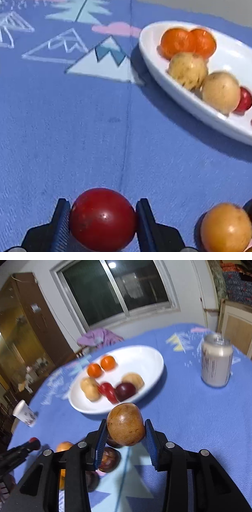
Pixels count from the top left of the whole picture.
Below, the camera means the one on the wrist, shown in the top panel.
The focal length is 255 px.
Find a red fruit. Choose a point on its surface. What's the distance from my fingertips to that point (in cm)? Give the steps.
Where the fingertips would meet: at (101, 210), depth ≈ 13.1 cm
Red fruit: at (103, 220), depth ≈ 10.5 cm
Ahead = object depth - fingertip depth = 10.5 - 13.1 = -2.6 cm
Right of the fingertips ≈ 0.1 cm
Down from the fingertips ≈ -0.2 cm
Straight-line distance = √(ahead² + right² + down²) = √((-2.6)² + 0.1² + (-0.2)²) = 2.6 cm
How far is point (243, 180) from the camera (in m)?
0.207
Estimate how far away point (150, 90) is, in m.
0.269
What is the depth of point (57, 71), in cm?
26.7
